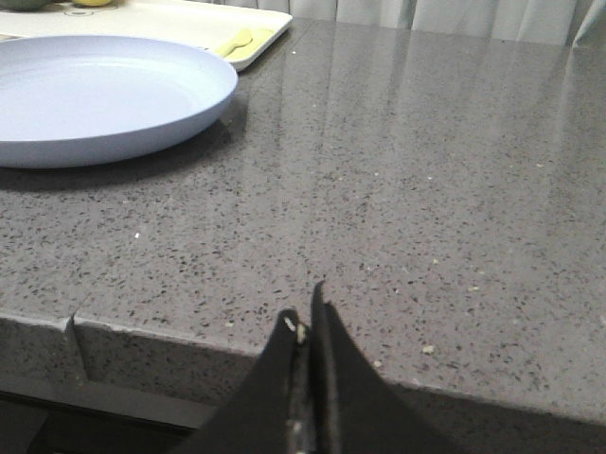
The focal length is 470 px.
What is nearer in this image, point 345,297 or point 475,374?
point 475,374

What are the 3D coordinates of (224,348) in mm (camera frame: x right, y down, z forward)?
(-29, 51, 178)

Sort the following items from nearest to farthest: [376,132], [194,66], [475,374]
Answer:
[475,374]
[376,132]
[194,66]

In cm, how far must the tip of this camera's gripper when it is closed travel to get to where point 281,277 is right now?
9.7

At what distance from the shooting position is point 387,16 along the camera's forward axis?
0.691 m

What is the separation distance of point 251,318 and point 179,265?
0.047 metres

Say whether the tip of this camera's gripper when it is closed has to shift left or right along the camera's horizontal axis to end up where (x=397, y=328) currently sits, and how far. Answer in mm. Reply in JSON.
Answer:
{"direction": "right", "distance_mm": 37}

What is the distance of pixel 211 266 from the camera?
0.710ft

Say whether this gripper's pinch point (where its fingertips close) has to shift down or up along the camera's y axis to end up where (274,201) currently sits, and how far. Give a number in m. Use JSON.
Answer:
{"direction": "up", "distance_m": 0.040}

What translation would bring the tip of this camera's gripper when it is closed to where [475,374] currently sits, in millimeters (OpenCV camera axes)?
(63, 27, 59)

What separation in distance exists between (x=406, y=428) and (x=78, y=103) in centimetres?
36.5

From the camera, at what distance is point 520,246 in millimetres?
247

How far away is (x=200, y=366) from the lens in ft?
0.602

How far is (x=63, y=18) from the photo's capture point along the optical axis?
58.7cm

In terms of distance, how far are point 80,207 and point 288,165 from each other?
12.7cm

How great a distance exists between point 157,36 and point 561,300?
0.505 metres

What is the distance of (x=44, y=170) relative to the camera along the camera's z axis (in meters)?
0.280

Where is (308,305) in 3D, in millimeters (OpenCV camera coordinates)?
(4, 38, 200)

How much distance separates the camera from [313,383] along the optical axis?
9.5 centimetres

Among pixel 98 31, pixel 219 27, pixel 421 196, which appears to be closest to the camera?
pixel 421 196

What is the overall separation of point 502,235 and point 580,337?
7.2 centimetres

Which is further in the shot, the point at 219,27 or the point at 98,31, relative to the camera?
the point at 219,27

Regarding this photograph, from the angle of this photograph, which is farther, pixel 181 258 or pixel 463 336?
pixel 181 258

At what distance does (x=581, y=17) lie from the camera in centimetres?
65.3

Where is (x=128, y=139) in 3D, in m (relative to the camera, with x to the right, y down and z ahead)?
(-0.096, -0.043, 0.261)

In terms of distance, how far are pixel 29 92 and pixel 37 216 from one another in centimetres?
17.9

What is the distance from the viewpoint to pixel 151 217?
247 mm
